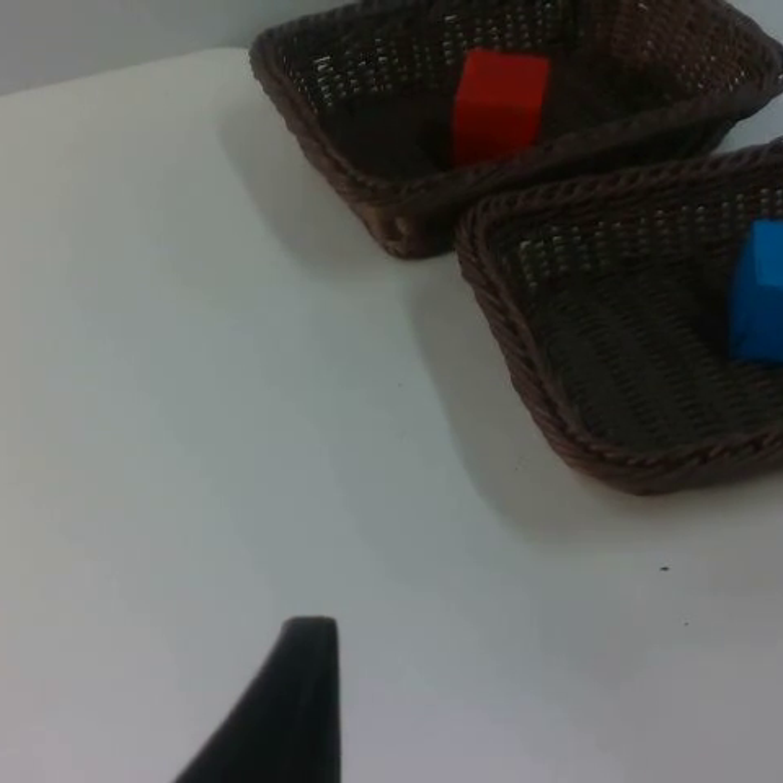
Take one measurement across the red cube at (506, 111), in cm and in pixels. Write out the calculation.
True span ≈ 4.8 cm
Edge pixels: (456, 105), (540, 116)
Span in the image = √((540 − 456)² + (116 − 105)²) = 85 px
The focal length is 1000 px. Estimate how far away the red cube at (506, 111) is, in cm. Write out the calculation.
Depth = focal length × true span / span in the image = 1000 × 4.8 / 85 = 56.5 cm
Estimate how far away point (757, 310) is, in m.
0.485
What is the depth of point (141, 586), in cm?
44.8
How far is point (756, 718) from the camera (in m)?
0.403
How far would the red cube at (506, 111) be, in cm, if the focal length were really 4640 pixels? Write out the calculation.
Depth = focal length × true span / span in the image = 4640 × 4.8 / 85 = 262.0 cm
